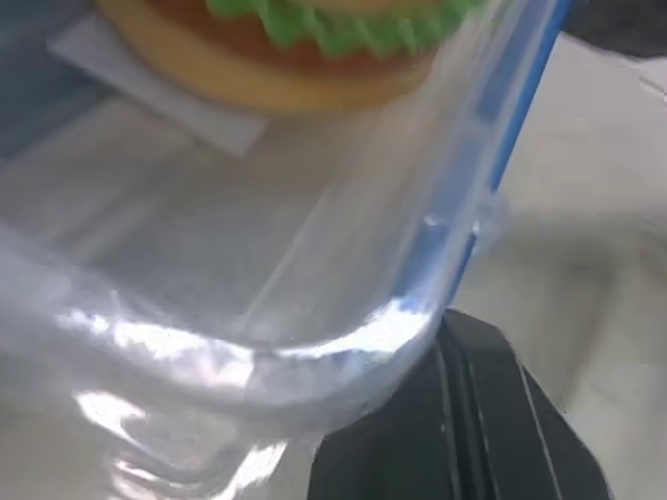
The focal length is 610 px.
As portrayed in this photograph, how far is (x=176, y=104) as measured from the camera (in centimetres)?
16.0

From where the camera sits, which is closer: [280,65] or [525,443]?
[525,443]

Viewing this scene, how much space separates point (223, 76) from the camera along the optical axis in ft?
0.464

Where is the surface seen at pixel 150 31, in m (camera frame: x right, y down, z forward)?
(-0.040, -0.048, 0.141)

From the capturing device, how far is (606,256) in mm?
183

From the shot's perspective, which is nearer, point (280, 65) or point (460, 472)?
point (460, 472)

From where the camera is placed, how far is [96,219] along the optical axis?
0.482 feet

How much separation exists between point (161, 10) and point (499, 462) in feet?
0.392

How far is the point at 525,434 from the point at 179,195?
112 mm

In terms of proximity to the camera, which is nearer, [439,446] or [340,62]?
[439,446]

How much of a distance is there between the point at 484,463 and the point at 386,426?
0.038 ft

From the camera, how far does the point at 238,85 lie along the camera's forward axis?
0.142 metres

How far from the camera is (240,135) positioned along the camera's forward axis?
162 mm

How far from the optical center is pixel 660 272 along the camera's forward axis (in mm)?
183

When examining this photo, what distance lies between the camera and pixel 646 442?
0.147 m

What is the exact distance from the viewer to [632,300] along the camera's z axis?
0.573 feet

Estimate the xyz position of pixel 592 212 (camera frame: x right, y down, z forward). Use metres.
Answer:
(0.084, -0.012, 0.193)

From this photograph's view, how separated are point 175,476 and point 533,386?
77mm

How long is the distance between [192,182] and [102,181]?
0.067 feet

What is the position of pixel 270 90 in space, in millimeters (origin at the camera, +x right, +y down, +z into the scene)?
(-14, -36, 142)
